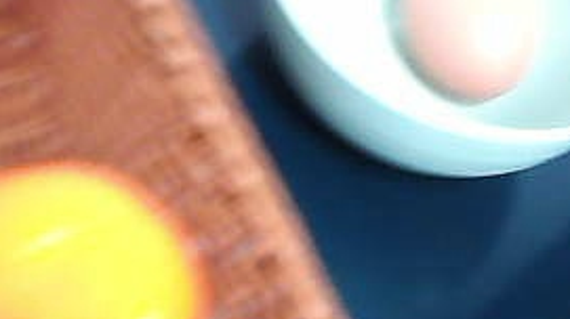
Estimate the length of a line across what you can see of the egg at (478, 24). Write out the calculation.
Real size ≈ 5.2 cm
Endpoints: (400, 16), (538, 31)
Size in the image = √((538 - 400)² + (31 - 16)²) = 139 px
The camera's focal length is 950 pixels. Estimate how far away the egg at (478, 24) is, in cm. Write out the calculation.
Depth = focal length × real size / size in the image = 950 × 5.2 / 139 = 35.5 cm
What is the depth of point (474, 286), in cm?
33.3
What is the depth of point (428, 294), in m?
0.327
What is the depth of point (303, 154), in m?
0.345
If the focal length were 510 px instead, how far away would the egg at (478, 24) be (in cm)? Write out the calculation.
Depth = focal length × real size / size in the image = 510 × 5.2 / 139 = 19.1 cm
